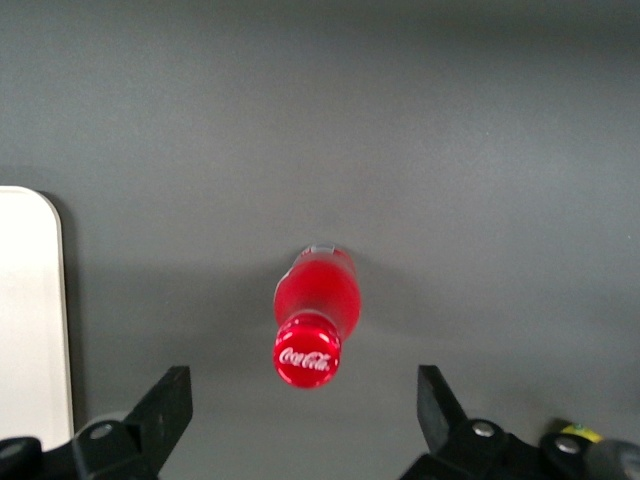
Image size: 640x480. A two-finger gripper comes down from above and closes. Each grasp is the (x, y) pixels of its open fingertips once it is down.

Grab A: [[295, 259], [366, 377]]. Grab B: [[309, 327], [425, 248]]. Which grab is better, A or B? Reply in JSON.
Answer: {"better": "A", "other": "finger_hits_object"}

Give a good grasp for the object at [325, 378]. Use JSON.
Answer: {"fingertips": [[251, 365], [365, 289]]}

